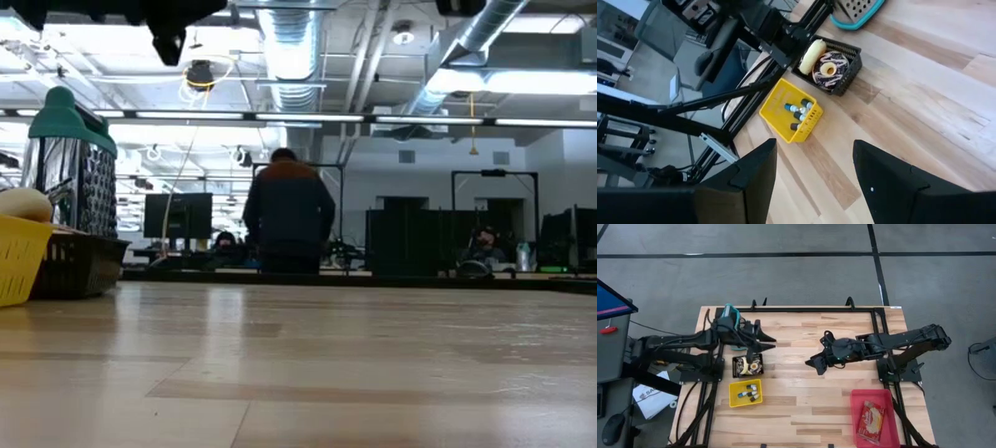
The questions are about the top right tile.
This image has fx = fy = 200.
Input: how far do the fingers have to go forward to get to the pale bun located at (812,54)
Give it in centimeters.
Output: 35.9
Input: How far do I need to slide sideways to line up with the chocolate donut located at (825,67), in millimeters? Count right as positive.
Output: 52
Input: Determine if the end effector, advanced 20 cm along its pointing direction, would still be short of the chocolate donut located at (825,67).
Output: Yes
